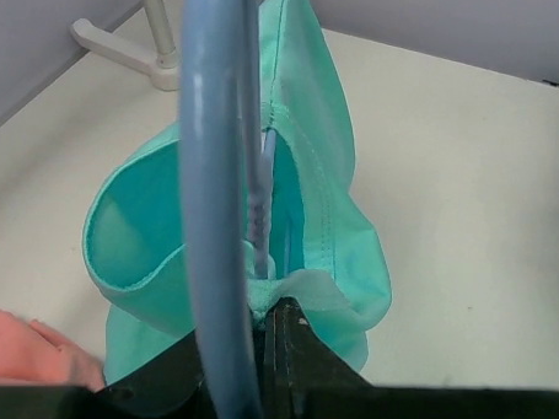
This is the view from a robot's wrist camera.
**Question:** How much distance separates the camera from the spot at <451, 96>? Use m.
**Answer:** 0.640 m

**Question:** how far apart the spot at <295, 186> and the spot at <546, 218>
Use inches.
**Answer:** 16.4 in

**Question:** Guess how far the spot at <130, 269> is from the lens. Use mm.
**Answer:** 202 mm

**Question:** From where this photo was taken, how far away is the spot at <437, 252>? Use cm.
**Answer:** 48.5 cm

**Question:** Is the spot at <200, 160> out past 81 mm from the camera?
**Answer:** no

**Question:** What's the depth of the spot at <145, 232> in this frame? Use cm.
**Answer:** 20.2 cm

